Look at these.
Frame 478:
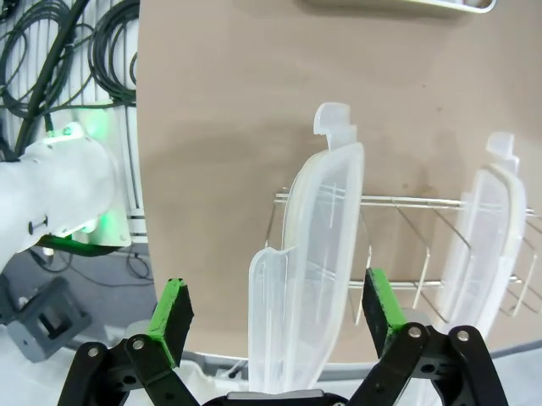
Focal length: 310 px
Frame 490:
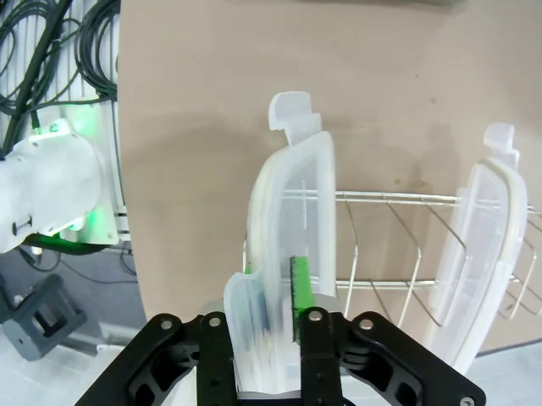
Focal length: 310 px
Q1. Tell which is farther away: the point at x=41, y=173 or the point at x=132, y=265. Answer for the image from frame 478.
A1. the point at x=132, y=265

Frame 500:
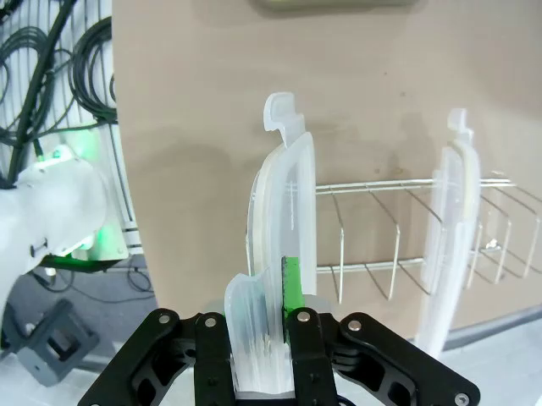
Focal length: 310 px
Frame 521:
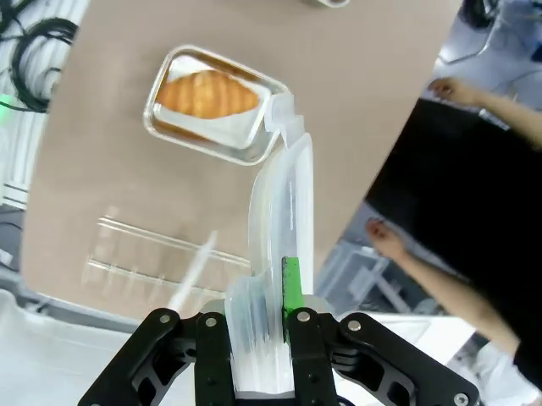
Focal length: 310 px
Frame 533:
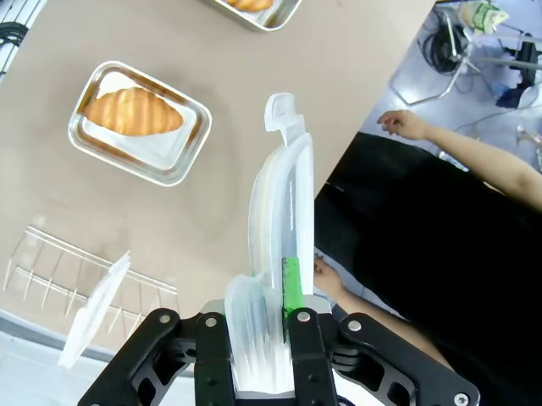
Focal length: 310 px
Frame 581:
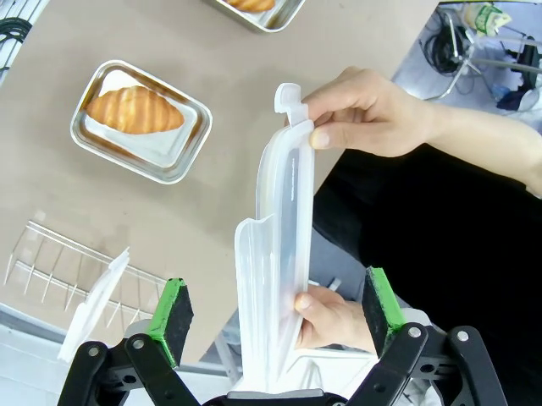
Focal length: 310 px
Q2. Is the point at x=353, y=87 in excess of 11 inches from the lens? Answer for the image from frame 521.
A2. yes

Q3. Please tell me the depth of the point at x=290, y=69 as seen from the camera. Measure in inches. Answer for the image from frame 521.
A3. approx. 18 inches

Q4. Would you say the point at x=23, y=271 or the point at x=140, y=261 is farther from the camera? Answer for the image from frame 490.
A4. the point at x=23, y=271

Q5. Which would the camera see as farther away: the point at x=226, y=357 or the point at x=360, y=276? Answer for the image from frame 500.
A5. the point at x=360, y=276

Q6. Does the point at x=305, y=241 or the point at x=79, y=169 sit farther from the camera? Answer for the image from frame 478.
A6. the point at x=79, y=169

